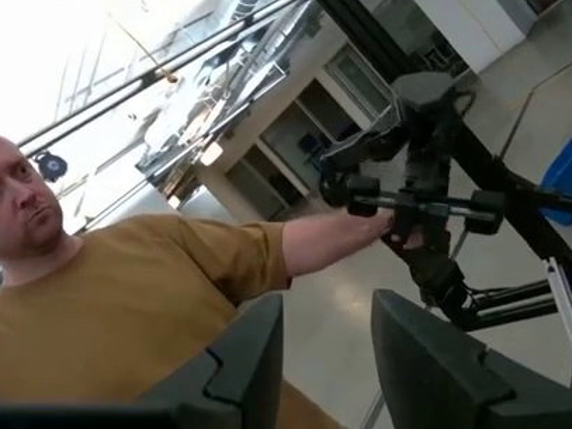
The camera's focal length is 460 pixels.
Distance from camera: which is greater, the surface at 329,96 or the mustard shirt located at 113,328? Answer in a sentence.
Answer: It's the surface at 329,96.
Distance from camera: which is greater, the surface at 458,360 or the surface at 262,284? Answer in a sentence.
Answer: It's the surface at 262,284.
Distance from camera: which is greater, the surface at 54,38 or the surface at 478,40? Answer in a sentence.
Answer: It's the surface at 478,40.
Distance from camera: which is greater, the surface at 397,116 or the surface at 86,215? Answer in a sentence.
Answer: It's the surface at 86,215.
